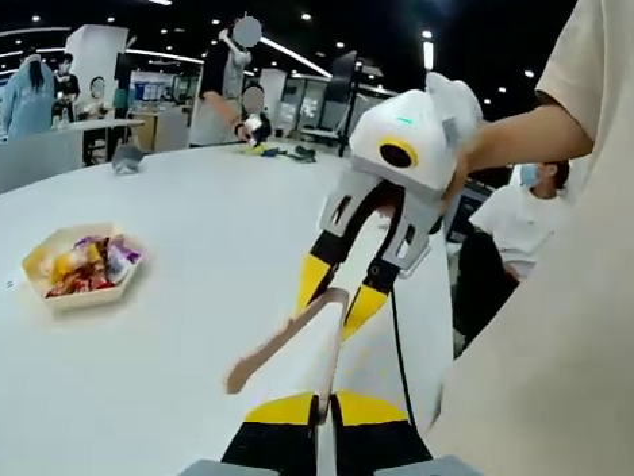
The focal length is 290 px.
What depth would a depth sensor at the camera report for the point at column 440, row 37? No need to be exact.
315 cm
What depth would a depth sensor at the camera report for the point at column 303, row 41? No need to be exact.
461 cm
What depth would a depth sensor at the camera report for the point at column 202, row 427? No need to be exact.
19 cm
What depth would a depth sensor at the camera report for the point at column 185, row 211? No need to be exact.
58 cm
